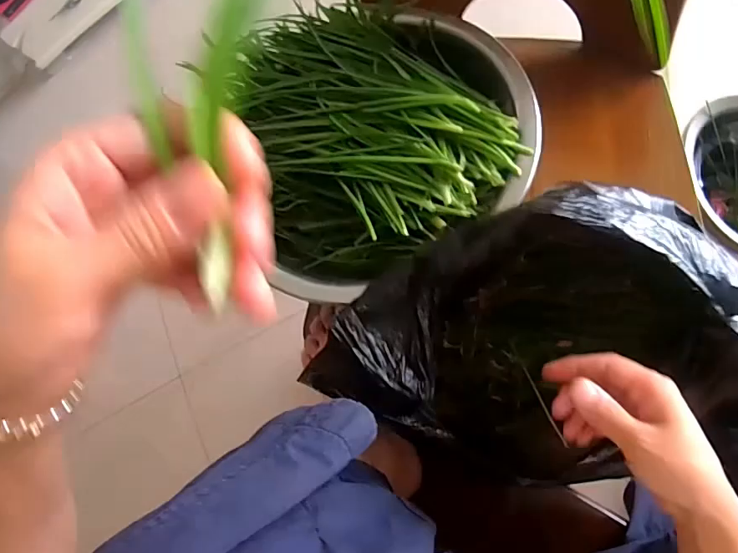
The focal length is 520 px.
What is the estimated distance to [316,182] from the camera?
0.490 metres

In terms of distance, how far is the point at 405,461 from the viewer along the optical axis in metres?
0.468

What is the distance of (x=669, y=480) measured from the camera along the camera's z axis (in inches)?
9.28

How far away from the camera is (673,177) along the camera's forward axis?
480 mm
